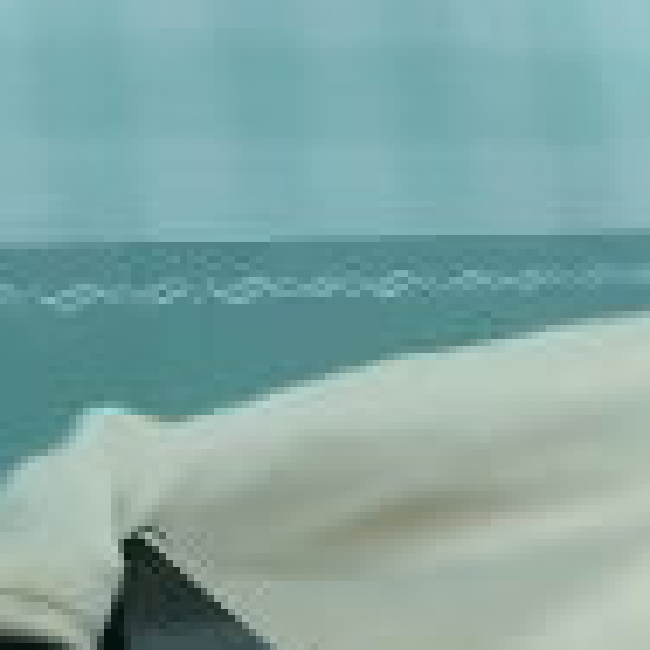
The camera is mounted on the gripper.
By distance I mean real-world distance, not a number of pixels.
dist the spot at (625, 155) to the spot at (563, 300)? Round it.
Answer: 3 inches
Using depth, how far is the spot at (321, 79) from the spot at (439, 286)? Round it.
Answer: 4 inches
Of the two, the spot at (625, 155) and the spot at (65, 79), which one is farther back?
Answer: The spot at (625, 155)
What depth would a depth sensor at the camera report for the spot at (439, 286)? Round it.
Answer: 26 inches
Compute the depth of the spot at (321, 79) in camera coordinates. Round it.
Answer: 25 inches
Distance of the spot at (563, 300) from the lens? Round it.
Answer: 27 inches
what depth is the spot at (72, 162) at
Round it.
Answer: 22 inches
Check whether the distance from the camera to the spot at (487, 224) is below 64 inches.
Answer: Yes
